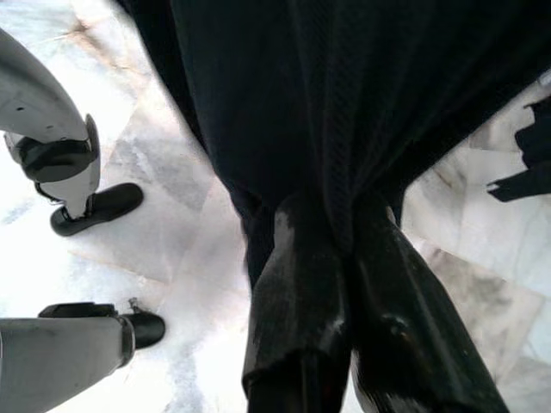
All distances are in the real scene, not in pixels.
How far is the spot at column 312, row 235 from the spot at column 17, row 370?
About 25.7 cm apart.
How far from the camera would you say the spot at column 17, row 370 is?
Approximately 22.4 cm.
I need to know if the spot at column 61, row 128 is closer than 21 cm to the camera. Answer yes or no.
No
